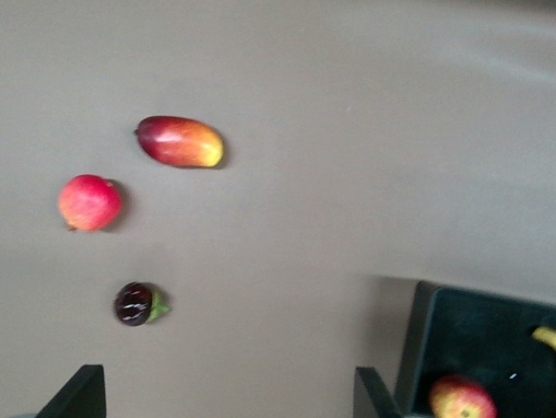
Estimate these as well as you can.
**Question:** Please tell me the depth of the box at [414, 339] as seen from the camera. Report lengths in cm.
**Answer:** 53.8 centimetres

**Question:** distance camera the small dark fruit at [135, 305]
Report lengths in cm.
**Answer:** 57.1 centimetres

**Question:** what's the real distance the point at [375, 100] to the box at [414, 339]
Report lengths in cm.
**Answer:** 32.3 centimetres

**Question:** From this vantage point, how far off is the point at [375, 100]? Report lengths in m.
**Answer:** 0.597 metres

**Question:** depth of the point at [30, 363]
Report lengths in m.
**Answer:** 0.629 metres

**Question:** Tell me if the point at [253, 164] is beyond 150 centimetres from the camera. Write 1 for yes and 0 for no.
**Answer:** 0

